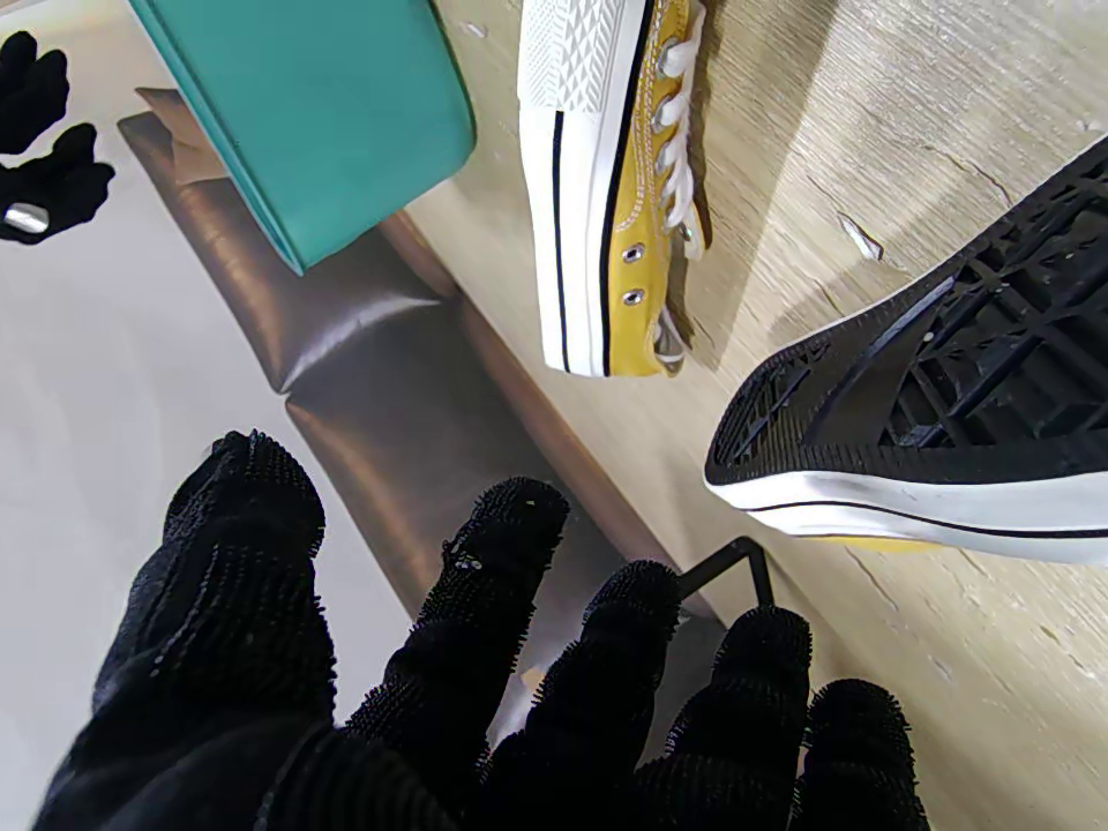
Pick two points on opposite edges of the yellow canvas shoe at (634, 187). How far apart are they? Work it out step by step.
True span ≈ 6.6 cm
Edges: (529, 188), (694, 187)
Span in the image = √((694 − 529)² + (188 − 187)²) = 165 px
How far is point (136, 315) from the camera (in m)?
0.68
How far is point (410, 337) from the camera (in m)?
0.68
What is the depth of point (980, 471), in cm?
10.4
